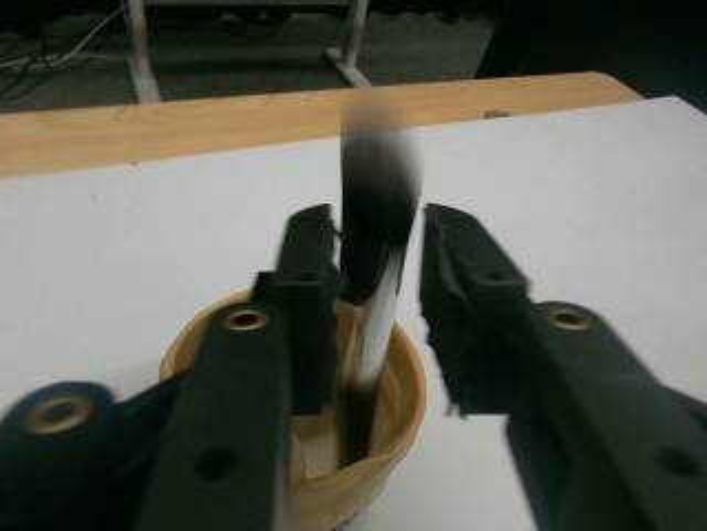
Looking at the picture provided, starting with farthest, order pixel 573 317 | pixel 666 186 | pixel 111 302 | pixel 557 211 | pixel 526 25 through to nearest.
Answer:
pixel 526 25, pixel 666 186, pixel 557 211, pixel 111 302, pixel 573 317

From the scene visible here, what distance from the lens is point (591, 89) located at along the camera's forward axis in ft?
1.923

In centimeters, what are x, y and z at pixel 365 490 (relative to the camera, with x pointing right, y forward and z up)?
(0.3, 13.2, -6.2)

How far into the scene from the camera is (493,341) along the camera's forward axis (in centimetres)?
8.3

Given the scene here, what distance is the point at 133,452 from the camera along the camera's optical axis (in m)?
0.063

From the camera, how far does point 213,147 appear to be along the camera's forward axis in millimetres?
361

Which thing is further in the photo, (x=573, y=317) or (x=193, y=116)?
(x=193, y=116)

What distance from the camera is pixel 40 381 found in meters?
0.198

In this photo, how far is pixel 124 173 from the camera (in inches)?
11.57

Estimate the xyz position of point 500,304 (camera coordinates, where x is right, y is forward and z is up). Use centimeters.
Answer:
(2.5, 8.1, -0.6)

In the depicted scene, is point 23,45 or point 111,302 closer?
point 111,302

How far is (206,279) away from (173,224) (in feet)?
0.151

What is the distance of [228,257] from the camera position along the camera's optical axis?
26.6cm

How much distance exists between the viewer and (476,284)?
8.0 centimetres

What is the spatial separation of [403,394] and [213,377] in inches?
3.71

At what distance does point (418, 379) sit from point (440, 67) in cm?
228.9

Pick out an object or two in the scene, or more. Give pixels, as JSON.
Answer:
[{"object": "dark-handled brush", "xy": [378, 275]}]

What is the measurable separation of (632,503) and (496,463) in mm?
184
